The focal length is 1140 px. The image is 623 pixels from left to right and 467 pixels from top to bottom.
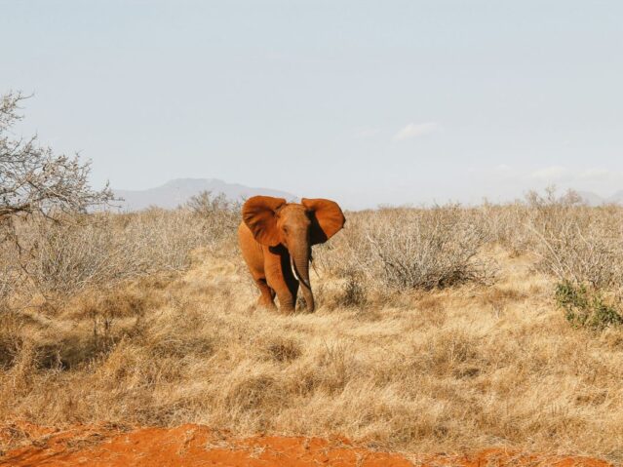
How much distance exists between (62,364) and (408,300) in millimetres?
8270

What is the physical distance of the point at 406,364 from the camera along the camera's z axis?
12.1 m

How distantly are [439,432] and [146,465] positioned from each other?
2427mm

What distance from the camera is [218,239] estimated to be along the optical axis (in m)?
41.4

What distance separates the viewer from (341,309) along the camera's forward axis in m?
18.1

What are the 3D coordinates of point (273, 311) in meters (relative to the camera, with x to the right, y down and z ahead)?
(-0.61, 1.25, 18.33)

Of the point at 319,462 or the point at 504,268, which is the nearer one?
the point at 319,462

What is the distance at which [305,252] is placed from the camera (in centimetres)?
1648

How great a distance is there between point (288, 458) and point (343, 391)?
8.10 feet

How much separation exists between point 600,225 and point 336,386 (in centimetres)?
1564

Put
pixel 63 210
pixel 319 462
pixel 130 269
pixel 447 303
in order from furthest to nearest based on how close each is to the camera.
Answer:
pixel 130 269, pixel 447 303, pixel 63 210, pixel 319 462

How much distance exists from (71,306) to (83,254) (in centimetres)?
278

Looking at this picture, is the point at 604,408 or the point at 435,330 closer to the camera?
the point at 604,408

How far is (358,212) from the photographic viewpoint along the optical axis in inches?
2399

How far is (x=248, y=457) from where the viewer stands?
8195 millimetres

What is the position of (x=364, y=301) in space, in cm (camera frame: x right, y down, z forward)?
(92, 119, 1995)

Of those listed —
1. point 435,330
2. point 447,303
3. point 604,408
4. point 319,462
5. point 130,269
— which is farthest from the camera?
point 130,269

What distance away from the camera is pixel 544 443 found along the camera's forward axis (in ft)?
28.3

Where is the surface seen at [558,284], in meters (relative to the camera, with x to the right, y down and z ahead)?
(3.56, 0.73, 16.47)

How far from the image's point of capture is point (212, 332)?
47.9 ft

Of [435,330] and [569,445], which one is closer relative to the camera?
[569,445]

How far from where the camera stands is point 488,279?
23.1 m

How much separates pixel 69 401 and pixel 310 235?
7.96 meters
